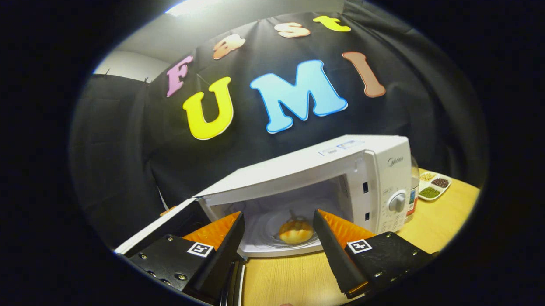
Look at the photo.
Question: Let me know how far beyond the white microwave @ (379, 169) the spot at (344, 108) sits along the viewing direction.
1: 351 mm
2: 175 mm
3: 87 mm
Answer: 1: 351 mm

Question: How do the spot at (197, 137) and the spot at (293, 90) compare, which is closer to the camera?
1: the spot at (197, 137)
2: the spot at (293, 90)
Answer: 2: the spot at (293, 90)

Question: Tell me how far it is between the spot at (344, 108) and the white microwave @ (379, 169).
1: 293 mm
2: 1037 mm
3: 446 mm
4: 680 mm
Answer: 3: 446 mm

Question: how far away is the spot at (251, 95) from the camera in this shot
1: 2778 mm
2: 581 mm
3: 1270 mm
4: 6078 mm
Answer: 2: 581 mm

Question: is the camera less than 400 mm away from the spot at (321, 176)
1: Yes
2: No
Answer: 1: Yes

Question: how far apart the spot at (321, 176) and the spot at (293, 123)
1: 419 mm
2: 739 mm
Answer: 1: 419 mm

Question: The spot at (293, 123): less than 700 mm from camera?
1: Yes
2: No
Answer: 1: Yes

